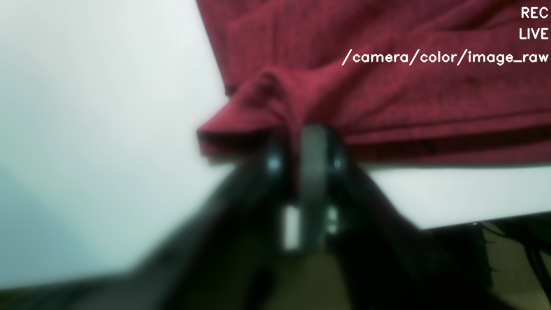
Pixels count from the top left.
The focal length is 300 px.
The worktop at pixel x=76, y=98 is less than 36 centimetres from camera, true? Yes.
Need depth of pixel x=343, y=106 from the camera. About 13.3 centimetres.
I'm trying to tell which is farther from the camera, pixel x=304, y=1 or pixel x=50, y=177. Pixel x=50, y=177.
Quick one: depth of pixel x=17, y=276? About 19.4 centimetres.
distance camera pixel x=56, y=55 About 17.6 centimetres.
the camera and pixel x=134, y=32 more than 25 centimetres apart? No.
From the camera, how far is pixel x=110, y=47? About 16.9 centimetres.
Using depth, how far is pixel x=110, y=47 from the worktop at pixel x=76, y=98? About 3.5 centimetres.
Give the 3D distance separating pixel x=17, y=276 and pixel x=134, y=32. About 16.5 centimetres.
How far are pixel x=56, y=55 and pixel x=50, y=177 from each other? About 6.9 centimetres.
